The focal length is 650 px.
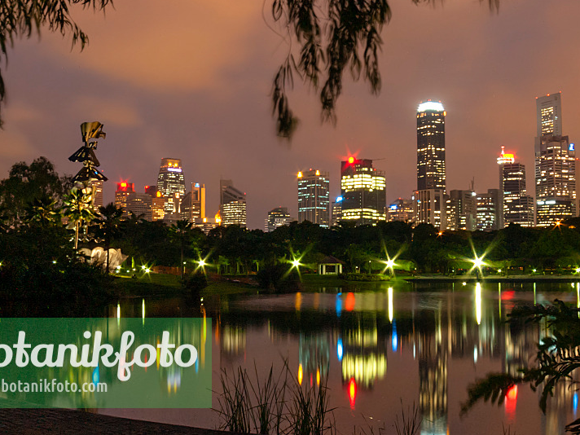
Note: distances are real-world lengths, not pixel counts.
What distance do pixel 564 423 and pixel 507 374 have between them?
4746 millimetres

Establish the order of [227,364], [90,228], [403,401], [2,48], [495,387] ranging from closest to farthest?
[2,48], [495,387], [403,401], [227,364], [90,228]

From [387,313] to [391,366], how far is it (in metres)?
14.5

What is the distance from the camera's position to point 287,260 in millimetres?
69582

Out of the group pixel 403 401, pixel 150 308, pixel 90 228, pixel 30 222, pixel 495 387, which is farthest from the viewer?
pixel 90 228

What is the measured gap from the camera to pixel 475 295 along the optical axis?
142 feet

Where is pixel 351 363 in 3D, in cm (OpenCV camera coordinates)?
(143, 340, 1522)

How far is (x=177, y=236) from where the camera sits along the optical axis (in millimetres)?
65769

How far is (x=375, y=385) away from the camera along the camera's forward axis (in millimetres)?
12511

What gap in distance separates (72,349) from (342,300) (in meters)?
23.6

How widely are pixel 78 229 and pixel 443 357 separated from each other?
3359cm

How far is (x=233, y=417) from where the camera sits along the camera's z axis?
7.28m

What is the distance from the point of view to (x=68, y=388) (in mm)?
10601

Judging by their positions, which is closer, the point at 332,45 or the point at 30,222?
the point at 332,45

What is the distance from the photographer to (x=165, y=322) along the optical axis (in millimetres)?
25027

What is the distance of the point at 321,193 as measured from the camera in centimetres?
1245

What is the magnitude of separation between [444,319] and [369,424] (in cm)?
1744

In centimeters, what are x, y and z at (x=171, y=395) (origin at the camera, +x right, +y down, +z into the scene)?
(-195, 293, 1084)

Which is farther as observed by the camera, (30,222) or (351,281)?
(351,281)

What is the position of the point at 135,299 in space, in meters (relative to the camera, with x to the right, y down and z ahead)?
(-9.04, 4.80, 38.63)

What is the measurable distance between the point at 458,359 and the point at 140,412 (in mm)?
9204

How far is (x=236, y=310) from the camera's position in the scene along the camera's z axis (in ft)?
101

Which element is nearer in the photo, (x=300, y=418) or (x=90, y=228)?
(x=300, y=418)
